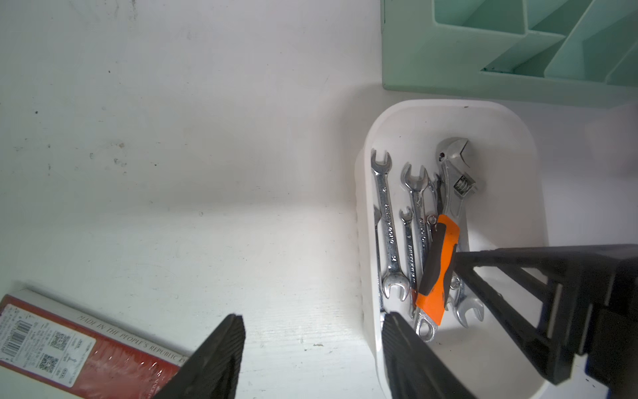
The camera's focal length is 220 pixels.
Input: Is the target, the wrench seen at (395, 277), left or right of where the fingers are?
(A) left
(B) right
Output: (B) right
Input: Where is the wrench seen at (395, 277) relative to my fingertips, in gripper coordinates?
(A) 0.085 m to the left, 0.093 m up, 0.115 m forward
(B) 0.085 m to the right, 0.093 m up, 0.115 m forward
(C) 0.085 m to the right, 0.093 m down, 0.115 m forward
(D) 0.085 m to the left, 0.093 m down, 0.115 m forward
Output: (C) 0.085 m to the right, 0.093 m down, 0.115 m forward
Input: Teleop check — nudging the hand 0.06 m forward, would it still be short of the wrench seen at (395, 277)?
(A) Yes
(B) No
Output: (A) Yes
